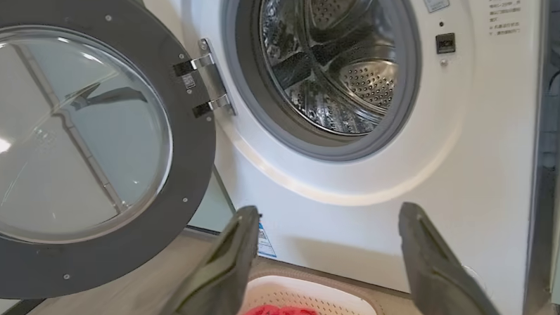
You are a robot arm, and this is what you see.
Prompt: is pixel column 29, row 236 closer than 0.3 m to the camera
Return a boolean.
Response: false

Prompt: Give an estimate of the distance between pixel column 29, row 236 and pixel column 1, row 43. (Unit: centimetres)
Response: Somewhere around 25.5 cm.

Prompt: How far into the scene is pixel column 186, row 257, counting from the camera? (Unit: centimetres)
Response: I'd say 103.5 cm.

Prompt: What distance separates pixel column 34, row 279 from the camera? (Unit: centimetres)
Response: The camera is 51.3 cm from pixel column 34, row 279.

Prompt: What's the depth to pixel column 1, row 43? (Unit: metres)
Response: Looks like 0.472 m.

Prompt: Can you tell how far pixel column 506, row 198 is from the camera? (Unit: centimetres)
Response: I'd estimate 41.9 cm.

